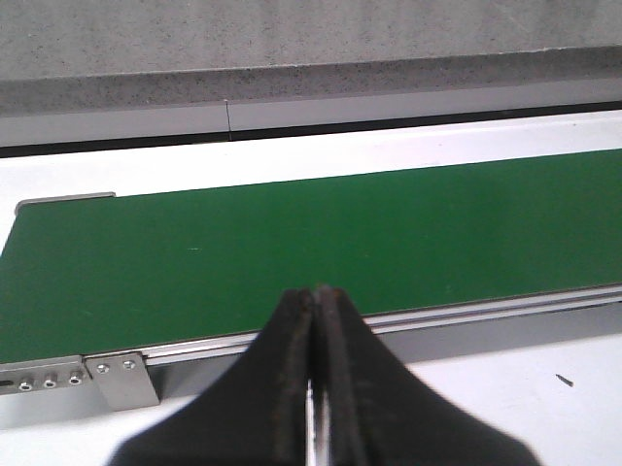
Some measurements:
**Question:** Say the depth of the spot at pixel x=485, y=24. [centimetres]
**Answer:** About 61.0 cm from the camera.

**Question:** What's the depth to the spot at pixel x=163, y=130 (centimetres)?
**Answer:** I'd estimate 56.8 cm.

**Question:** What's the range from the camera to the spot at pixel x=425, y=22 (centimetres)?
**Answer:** Approximately 61.1 cm.

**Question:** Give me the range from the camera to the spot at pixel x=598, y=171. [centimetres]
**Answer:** That's 43.6 cm.

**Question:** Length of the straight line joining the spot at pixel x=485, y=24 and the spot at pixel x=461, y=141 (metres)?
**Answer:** Looks like 0.156 m.

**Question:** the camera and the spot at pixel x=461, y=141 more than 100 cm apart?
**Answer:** nope

